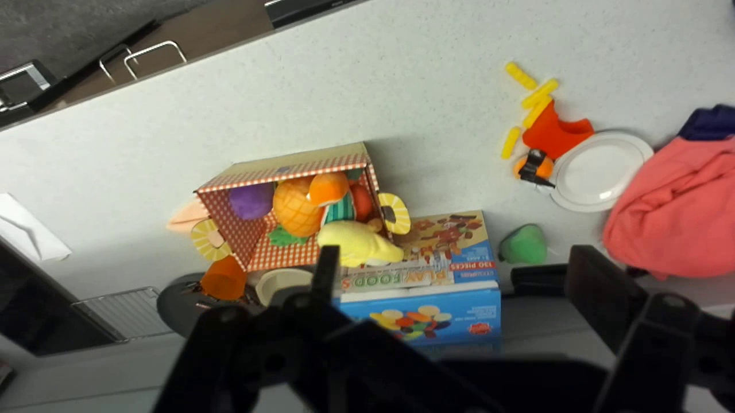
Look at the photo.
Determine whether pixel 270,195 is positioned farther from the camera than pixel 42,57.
no
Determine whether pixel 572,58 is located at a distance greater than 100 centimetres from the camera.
no
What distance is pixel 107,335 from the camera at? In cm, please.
104.9 centimetres
